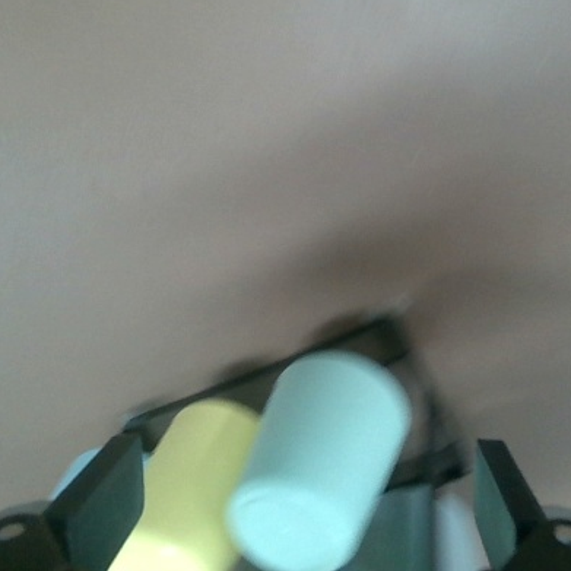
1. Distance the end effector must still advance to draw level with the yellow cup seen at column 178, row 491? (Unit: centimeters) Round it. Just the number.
10
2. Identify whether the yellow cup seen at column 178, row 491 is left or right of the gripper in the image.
left
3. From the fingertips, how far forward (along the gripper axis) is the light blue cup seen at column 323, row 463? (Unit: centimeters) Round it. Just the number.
8
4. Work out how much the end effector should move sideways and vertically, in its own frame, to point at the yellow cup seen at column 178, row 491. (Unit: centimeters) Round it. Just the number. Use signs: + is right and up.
-7, -7
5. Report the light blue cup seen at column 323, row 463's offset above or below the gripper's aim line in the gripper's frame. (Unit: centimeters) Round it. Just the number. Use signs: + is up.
-5
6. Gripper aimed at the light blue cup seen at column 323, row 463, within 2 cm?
Nope.
